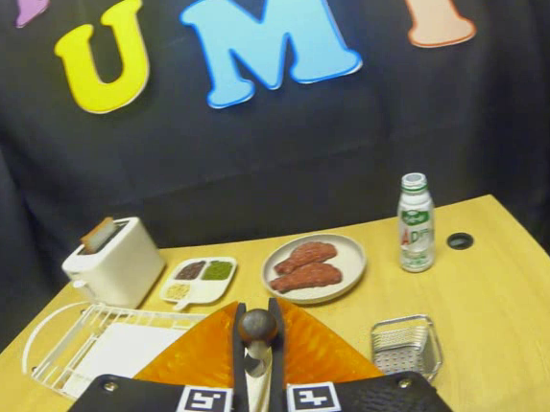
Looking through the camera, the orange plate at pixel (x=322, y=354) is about 100 mm away.
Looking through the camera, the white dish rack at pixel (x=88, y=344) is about 483 mm away.
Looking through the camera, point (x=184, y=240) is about 836 mm away.
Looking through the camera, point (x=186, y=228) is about 816 mm away.
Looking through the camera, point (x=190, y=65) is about 616 mm away.
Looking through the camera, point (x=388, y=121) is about 622 mm away.
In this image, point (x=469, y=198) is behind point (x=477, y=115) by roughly 92 mm.
